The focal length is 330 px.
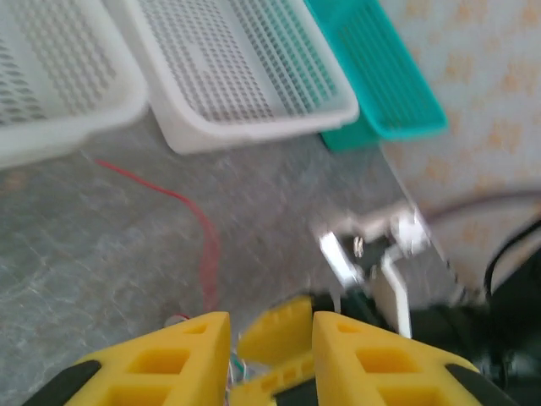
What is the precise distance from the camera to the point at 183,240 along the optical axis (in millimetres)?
336

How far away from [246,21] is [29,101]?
1.102 feet

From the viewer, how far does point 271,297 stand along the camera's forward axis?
36.7 centimetres

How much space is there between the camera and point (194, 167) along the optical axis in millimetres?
379

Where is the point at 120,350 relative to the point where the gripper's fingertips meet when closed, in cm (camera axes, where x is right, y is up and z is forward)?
(-3.2, 0.4, -2.5)

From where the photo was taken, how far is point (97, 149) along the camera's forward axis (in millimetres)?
324

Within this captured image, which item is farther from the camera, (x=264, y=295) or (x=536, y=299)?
(x=264, y=295)

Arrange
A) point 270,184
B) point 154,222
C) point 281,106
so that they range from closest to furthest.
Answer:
point 154,222, point 270,184, point 281,106

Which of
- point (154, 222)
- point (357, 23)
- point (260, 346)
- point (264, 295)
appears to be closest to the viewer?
point (260, 346)

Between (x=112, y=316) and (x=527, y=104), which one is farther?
(x=527, y=104)

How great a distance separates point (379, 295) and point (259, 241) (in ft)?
0.69

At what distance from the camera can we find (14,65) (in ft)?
1.00

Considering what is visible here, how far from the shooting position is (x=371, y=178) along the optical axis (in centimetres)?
57.6

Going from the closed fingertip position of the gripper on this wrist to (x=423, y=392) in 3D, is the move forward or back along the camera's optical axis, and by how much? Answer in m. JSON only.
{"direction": "back", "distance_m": 0.035}

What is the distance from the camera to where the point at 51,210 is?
0.920 ft

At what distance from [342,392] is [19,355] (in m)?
0.26

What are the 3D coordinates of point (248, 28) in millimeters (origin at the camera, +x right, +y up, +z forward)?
(-28, 269, 507)

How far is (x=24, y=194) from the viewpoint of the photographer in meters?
0.27

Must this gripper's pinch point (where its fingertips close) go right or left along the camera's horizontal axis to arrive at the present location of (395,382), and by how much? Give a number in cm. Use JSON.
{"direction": "right", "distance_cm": 2.2}

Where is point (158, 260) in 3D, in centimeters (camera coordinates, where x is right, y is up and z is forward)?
(-10.2, -5.3, 31.4)

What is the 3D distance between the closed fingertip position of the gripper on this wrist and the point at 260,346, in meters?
0.15

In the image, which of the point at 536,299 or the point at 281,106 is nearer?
the point at 536,299

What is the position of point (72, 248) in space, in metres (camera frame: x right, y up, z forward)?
(-0.163, -0.037, 0.278)

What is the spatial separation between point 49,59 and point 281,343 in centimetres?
31.9

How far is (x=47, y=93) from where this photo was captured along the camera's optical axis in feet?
1.01

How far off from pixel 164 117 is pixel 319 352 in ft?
1.01

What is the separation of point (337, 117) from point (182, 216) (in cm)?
21.2
